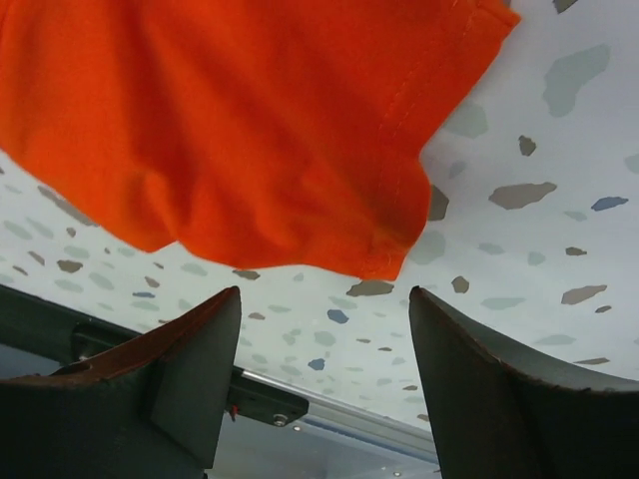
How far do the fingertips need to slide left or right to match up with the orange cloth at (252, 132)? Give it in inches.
left by 1.0 in
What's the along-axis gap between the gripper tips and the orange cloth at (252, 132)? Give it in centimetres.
~3.8 cm
